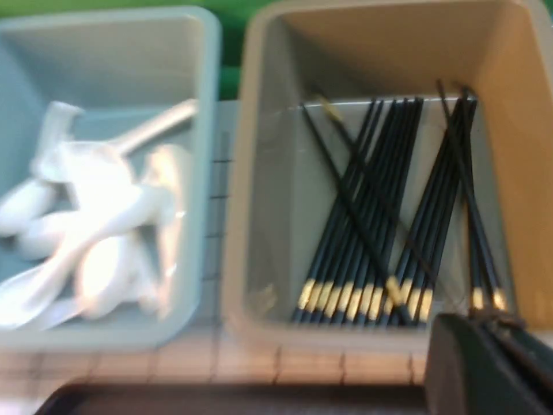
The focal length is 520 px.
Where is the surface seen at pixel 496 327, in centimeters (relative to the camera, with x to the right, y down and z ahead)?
(4.3, 2.3, 10.3)

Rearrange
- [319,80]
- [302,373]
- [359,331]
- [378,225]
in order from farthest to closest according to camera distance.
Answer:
[319,80] > [378,225] > [302,373] > [359,331]

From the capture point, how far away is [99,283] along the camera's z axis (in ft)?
1.347

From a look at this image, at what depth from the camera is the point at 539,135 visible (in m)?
0.382

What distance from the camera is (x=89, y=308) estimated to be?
410 mm

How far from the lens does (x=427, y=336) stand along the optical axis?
0.295 m

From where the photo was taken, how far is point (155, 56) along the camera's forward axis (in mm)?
488

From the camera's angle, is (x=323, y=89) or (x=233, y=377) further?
(x=323, y=89)

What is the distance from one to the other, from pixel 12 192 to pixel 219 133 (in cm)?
19.1

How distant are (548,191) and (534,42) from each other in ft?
0.367

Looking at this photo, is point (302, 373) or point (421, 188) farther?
point (421, 188)

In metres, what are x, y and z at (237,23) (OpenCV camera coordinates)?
(-0.035, -0.163, 0.470)

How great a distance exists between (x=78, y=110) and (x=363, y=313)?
35.5 centimetres

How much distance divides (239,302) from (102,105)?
316 mm

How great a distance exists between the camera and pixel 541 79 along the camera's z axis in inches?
14.78

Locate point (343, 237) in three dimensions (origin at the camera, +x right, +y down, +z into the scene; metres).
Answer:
(0.055, 0.025, 0.431)

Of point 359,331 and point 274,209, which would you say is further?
point 274,209

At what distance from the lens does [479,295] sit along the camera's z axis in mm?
391

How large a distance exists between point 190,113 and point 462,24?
25.1 centimetres

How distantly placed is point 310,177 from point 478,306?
0.175 meters

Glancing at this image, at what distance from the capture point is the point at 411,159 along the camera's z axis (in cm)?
46.4

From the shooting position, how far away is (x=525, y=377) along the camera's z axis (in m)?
0.085

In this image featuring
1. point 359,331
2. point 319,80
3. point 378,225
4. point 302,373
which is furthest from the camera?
point 319,80
